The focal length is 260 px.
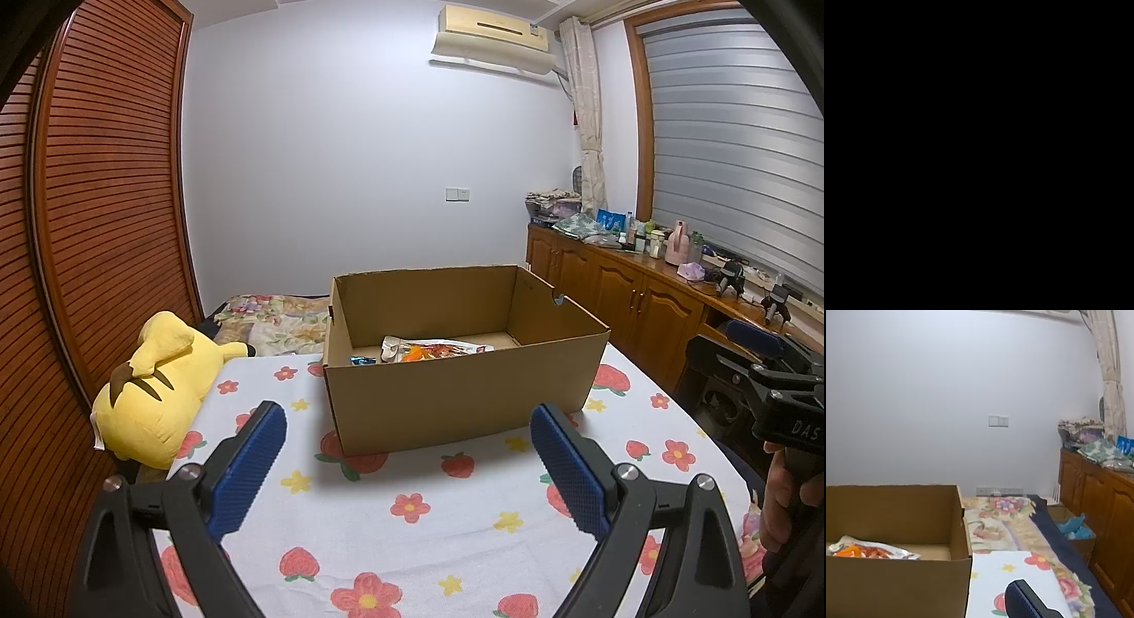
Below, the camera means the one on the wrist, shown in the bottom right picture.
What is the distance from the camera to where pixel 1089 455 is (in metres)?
1.789

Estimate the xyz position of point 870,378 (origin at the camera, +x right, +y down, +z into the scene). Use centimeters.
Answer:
(-83.5, -72.5, 192.9)

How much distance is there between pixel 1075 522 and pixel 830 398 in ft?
7.066

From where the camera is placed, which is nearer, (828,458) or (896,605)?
(896,605)

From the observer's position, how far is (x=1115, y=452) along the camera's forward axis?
1755mm

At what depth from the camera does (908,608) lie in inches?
10.42

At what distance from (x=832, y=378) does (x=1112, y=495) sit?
225.3cm

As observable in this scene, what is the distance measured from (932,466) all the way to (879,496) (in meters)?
1.731

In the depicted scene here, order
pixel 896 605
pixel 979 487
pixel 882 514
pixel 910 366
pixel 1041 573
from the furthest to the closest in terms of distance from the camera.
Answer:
pixel 979 487
pixel 910 366
pixel 882 514
pixel 1041 573
pixel 896 605

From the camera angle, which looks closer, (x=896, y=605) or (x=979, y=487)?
(x=896, y=605)

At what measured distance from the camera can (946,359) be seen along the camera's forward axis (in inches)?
78.92

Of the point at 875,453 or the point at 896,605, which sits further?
the point at 875,453

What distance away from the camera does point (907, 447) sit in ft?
6.912

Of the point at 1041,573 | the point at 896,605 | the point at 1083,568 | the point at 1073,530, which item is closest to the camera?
the point at 896,605

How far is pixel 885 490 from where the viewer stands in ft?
1.503

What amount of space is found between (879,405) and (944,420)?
21.60 inches

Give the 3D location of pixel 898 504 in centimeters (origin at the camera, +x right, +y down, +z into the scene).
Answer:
(-15.1, 7.4, 46.6)

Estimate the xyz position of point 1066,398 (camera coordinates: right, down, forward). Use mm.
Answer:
(798, -591, 2217)

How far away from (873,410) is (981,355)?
3.281 ft

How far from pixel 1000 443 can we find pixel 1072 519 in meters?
0.854

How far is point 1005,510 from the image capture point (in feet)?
4.643

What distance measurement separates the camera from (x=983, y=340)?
2015 mm

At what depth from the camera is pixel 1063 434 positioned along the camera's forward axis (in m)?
2.226
